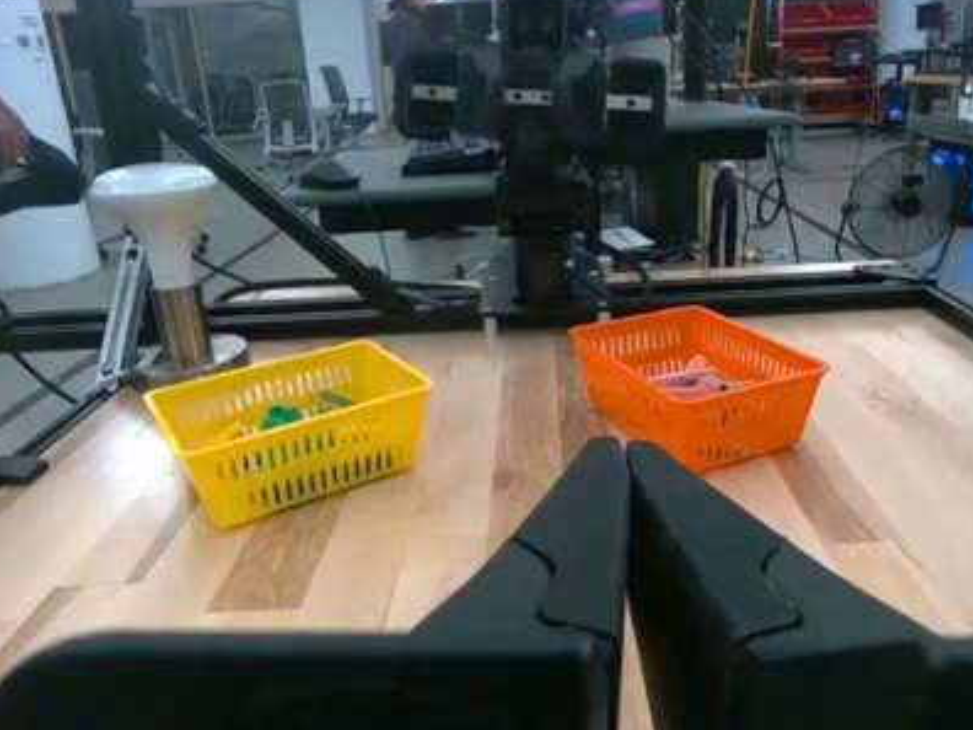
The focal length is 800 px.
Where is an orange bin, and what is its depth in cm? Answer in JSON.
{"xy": [721, 428], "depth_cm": 47.8}
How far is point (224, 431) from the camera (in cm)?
52.5
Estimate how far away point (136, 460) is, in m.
0.538
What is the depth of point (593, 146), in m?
0.567
